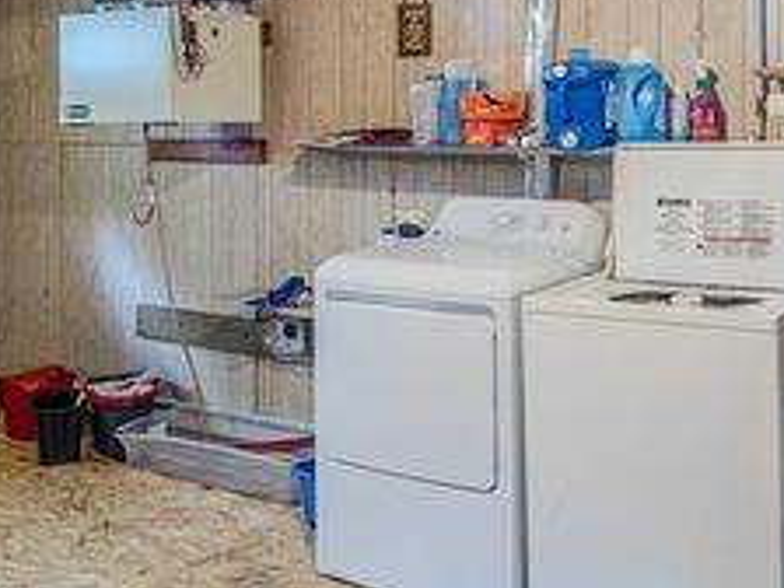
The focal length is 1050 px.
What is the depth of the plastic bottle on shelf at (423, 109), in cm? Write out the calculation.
Edges: (426, 75), (420, 145)
Real span ~ 25.8 cm
Span in pixels = sqrt((426 - 420)**2 + (145 - 75)**2) = 70 px
Depth = focal length * real span / span in pixels = 1050 * 25.8 / 70 = 387.0 cm
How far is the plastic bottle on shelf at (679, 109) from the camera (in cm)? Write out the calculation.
Edges: (681, 78), (678, 142)
Real span ~ 20.8 cm
Span in pixels = sqrt((681 - 678)**2 + (142 - 78)**2) = 64 px
Depth = focal length * real span / span in pixels = 1050 * 20.8 / 64 = 341.2 cm
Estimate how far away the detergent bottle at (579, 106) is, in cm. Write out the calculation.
Edges: (579, 49), (579, 150)
Real span ~ 33.2 cm
Span in pixels = 150 - 49 = 101 px
Depth = focal length * real span / span in pixels = 1050 * 33.2 / 101 = 345.1 cm
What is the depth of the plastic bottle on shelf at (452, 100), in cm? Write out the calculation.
Edges: (461, 59), (453, 145)
Real span ~ 31.0 cm
Span in pixels = sqrt((461 - 453)**2 + (145 - 59)**2) = 86 px
Depth = focal length * real span / span in pixels = 1050 * 31.0 / 86 = 378.5 cm
